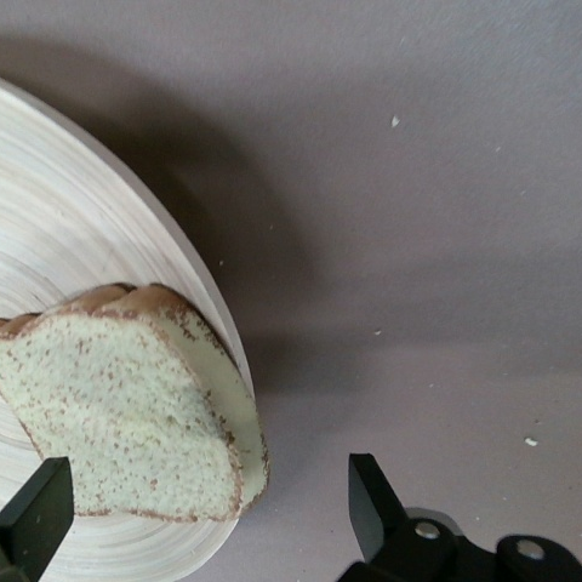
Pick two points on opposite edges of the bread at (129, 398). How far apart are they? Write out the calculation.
True span ≈ 10.5 cm
Endpoints: (68, 303), (206, 518)
Span in the image = √((206 - 68)² + (518 - 303)²) = 255 px
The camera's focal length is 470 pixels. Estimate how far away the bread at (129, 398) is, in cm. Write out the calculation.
Depth = focal length × true span / span in the image = 470 × 10.5 / 255 = 19.4 cm
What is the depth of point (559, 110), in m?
0.15
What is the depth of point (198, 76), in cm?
17.7
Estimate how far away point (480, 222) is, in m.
0.17
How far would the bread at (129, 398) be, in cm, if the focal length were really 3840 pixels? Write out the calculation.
Depth = focal length × true span / span in the image = 3840 × 10.5 / 255 = 158.1 cm
